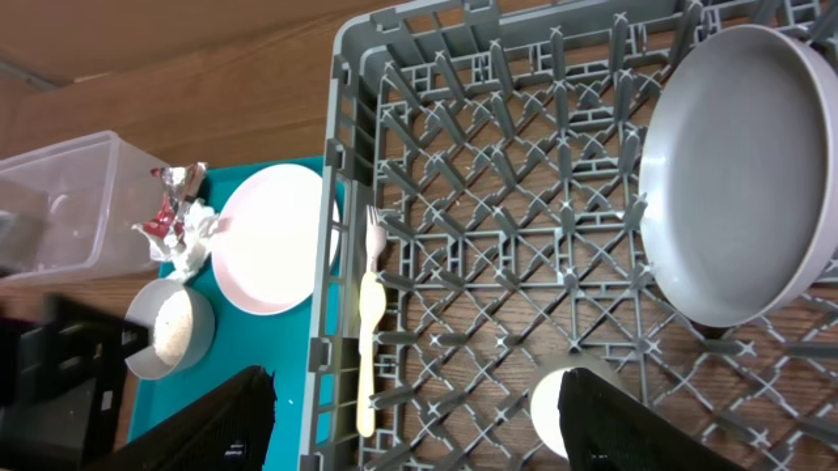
The gripper should point straight at the grey rack near 492,102. How far must it move in each in-plane direction? -> Move 2.8 inches to the right and 0.6 inches up to align with the grey rack near 492,102.
Report the horizontal and vertical correction that brings the gripper in line with the bowl near 737,164. -> That's 8.0 inches to the right and 0.0 inches up.
Robot self-check: advance 4 inches in gripper direction; still short of the bowl near 737,164? Write 1 for yes and 0 for no. -> 1
